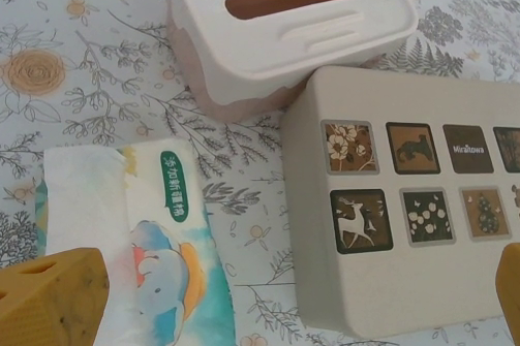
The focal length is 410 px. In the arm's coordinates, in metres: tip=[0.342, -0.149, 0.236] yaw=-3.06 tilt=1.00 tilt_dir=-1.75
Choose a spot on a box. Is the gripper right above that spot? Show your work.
Box: pixel (432, 187)
Going straight down, the gripper lands at: (195, 310)
Error right in the image ≈ 0.151 m
Error up in the image ≈ 0.078 m
Image right, in the arm's axes = (cos(yaw), sin(yaw)) = (cos(-3.06), sin(-3.06)) = (-0.997, -0.082)
Image up, in the arm's axes = (-sin(yaw), cos(yaw)) = (0.082, -0.997)
Move = error right · image right + error up · image up = 0.151 · (-0.997, -0.082) + 0.078 · (0.082, -0.997) = (-0.144, -0.090) m
Goal = tip + move = (0.342, -0.149) + (-0.144, -0.090) = (0.198, -0.239) m
Length of the move = √((-0.144)² + (-0.090)²) = 0.170 m
Lined up (within 0.02 m)? 0.170 ≥ 0.02, so no
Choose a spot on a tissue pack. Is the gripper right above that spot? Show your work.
Tissue pack: pixel (143, 249)
Going straight down, the gripper lands at: (195, 310)
Error right in the image ≈ -0.035 m
Error up in the image ≈ 0.030 m
Image right, in the arm's axes = (cos(yaw), sin(yaw)) = (cos(-3.06), sin(-3.06)) = (-0.997, -0.082)
Image up, in the arm's axes = (-sin(yaw), cos(yaw)) = (0.082, -0.997)
Move = error right · image right + error up · image up = -0.035 · (-0.997, -0.082) + 0.030 · (0.082, -0.997) = (0.037, -0.027) m
Goal = tip + move = (0.342, -0.149) + (0.037, -0.027) = (0.379, -0.176) m
Length of the move = √(0.037² + (-0.027)²) = 0.046 m
Lined up (within 0.02 m)? 0.046 ≥ 0.02, so no
